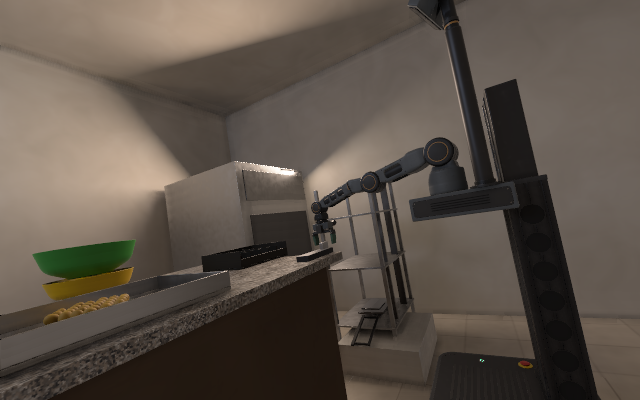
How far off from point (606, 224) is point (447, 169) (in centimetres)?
168.5

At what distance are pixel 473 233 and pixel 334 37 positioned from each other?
2069 mm

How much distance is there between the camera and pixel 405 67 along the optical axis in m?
2.448

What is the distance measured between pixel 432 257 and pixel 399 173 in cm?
150.6

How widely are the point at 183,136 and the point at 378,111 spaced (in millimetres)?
2155

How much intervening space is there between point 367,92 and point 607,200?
78.30 inches

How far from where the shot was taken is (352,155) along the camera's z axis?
271.5 cm

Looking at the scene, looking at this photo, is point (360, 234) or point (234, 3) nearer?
point (234, 3)

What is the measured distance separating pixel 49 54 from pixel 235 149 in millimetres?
1820

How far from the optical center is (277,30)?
2196mm

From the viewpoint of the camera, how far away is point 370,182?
1.210 meters

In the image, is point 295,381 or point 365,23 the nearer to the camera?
point 295,381

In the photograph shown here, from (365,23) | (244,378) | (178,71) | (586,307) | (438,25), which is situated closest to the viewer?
(244,378)

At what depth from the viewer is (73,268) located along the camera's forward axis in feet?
3.592

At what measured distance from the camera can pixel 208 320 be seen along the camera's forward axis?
0.701 m

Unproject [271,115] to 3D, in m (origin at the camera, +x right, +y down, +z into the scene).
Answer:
(-0.584, -1.017, 3.229)

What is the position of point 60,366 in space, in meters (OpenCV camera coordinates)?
(-0.446, 0.286, 0.461)

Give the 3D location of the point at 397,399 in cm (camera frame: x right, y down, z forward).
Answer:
(39.4, 101.5, 136.5)

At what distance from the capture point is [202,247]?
2380 millimetres

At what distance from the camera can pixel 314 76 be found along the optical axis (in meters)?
2.926

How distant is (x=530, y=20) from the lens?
6.553 feet

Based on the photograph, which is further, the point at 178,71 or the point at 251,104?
the point at 251,104

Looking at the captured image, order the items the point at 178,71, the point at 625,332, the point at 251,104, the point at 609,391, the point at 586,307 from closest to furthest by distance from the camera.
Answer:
the point at 609,391, the point at 625,332, the point at 586,307, the point at 178,71, the point at 251,104
